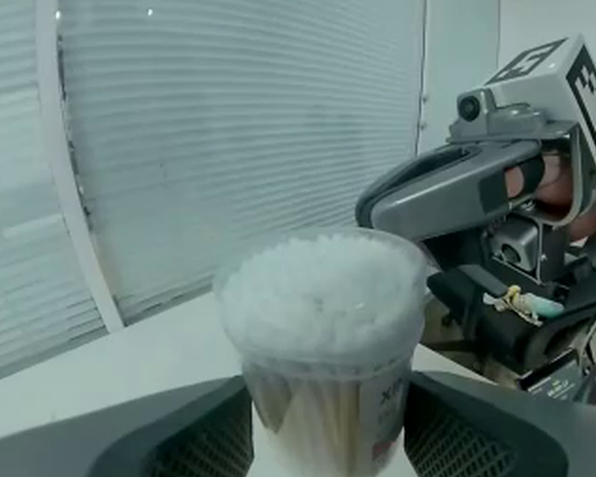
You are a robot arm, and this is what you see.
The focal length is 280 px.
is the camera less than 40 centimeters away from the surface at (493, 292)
No
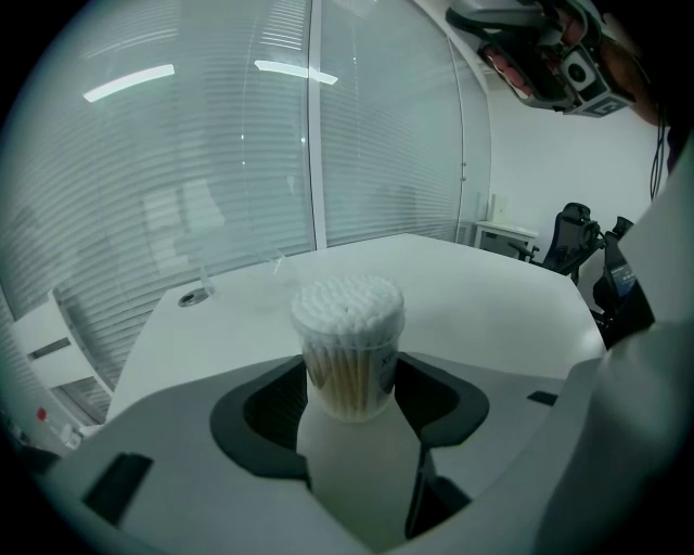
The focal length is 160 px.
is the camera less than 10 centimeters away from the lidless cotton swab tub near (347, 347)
Yes
